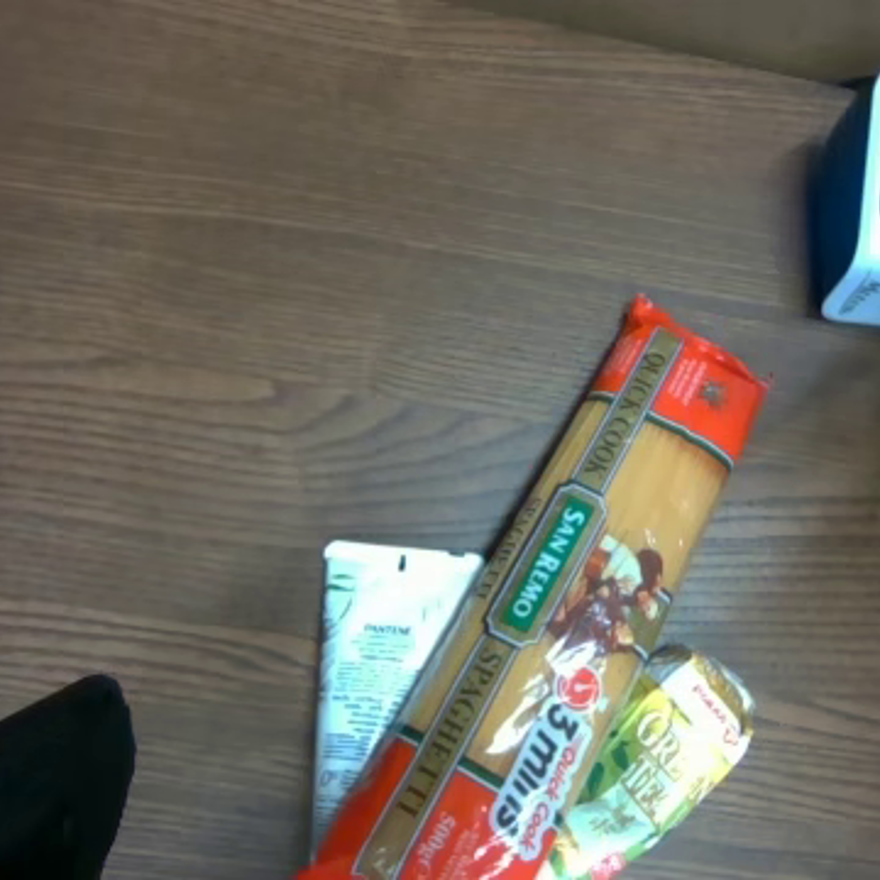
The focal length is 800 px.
the yellow-green packet located at <675, 744> distance along gripper axis: 17.8cm
jaw alignment to the yellow-green packet located at <675, 744>: Right: 6.0cm / down: 19.4cm
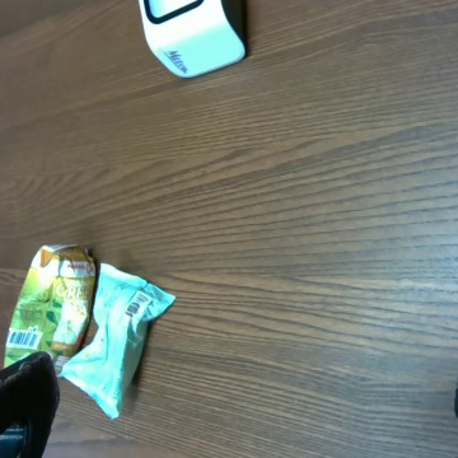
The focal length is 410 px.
the yellow-green packet located at <52, 307> distance along gripper axis: 27.4cm
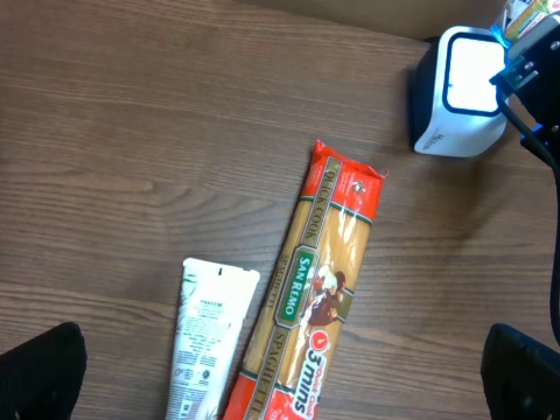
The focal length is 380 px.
the cream tube located at <218, 286> distance along gripper axis: 22.8cm
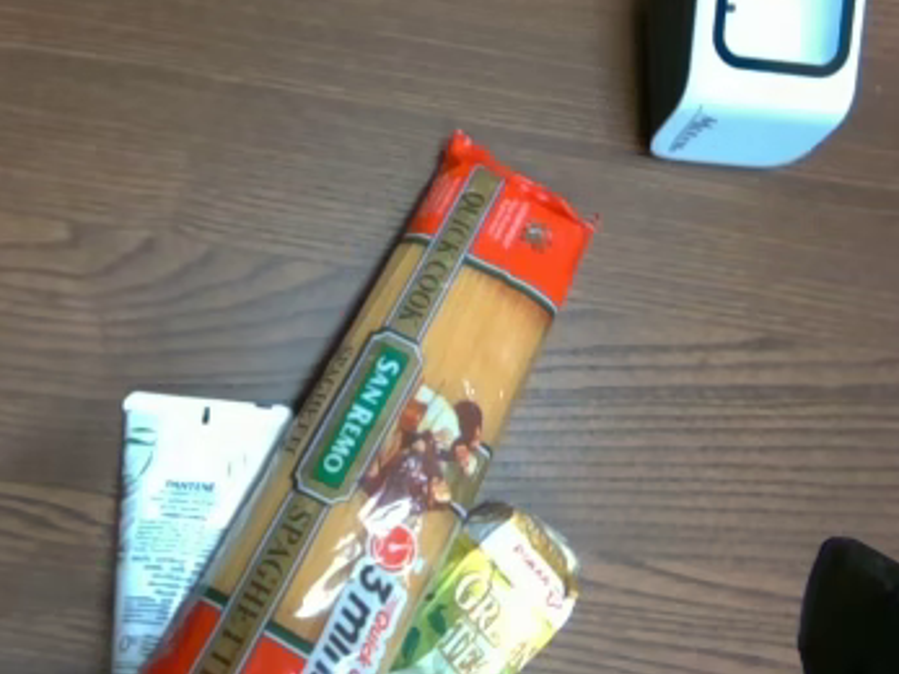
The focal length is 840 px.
the yellow-green packet located at <496, 605> distance along gripper axis: 17.9cm
